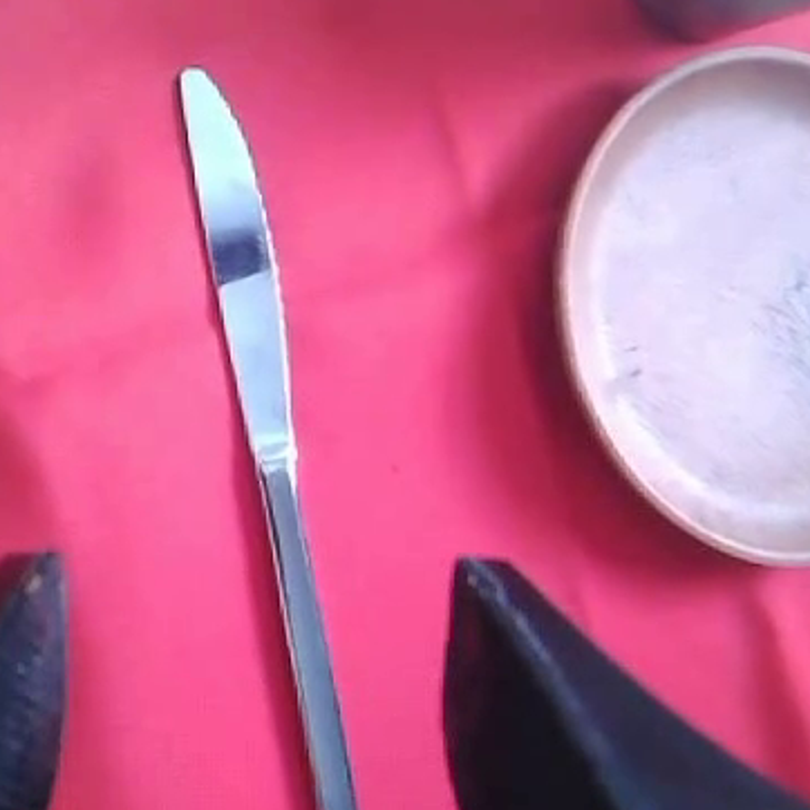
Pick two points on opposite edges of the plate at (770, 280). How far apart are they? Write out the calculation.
Actual size ≈ 14.8 cm
Opposite edges: (768, 50), (768, 562)
Apparent size = 562 − 50 = 512 px
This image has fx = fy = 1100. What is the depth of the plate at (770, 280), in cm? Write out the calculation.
Depth = focal length × actual size ÷ apparent size = 1100 × 14.8 ÷ 512 = 31.8 cm
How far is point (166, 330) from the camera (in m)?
0.28
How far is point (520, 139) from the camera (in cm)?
31.3
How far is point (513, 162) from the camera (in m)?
0.31
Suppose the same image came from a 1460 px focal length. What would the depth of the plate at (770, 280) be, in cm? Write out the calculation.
Depth = focal length × actual size ÷ apparent size = 1460 × 14.8 ÷ 512 = 42.2 cm
